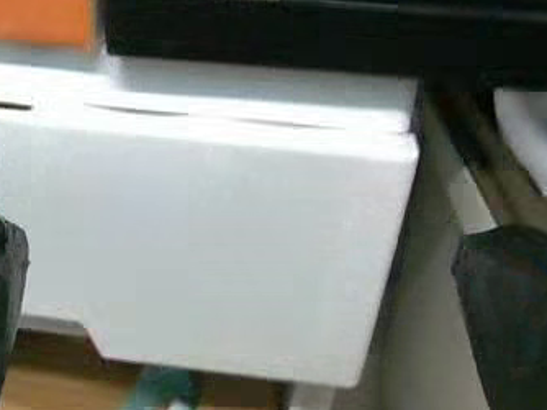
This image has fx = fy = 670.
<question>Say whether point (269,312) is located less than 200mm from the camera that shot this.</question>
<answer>no</answer>
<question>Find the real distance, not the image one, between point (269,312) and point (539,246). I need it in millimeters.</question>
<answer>259mm</answer>
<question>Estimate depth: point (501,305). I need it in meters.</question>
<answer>0.091m</answer>
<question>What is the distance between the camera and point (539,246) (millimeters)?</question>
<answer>91mm</answer>
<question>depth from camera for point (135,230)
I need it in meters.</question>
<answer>0.314m</answer>
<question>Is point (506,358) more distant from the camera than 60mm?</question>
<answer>yes</answer>
